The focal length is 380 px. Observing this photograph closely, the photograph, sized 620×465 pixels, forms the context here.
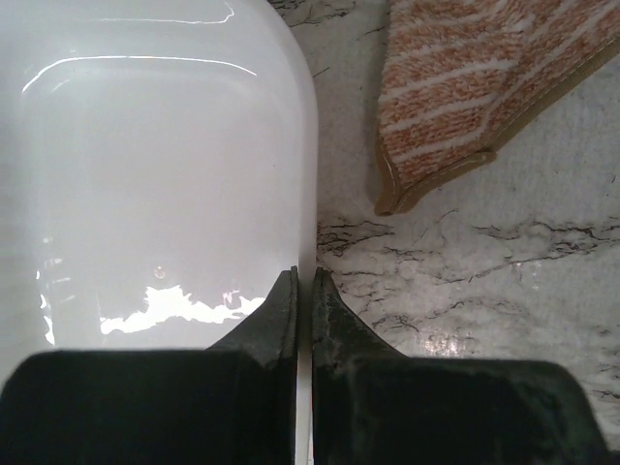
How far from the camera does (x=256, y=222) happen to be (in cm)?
19.6

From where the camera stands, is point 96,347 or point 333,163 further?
point 96,347

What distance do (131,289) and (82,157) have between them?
7.4 centimetres

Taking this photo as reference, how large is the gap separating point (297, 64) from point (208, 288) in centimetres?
12.3

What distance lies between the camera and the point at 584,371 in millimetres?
192

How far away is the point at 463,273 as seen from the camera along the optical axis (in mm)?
192

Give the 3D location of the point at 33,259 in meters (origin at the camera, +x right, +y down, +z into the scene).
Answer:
(-0.155, 0.014, 0.209)

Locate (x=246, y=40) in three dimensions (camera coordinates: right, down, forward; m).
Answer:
(-0.031, -0.092, 0.179)

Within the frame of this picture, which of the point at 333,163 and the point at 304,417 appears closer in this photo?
the point at 304,417

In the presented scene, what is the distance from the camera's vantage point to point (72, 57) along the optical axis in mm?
187

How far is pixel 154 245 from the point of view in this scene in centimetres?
20.3

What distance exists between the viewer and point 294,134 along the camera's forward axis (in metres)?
0.19

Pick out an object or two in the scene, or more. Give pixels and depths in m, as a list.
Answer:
- storage basket [145, 145]: 0.193 m

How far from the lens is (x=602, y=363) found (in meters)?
0.19

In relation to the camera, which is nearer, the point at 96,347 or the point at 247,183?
the point at 247,183

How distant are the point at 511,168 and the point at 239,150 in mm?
132

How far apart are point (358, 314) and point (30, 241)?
0.18 meters

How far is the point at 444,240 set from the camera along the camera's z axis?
0.626 feet
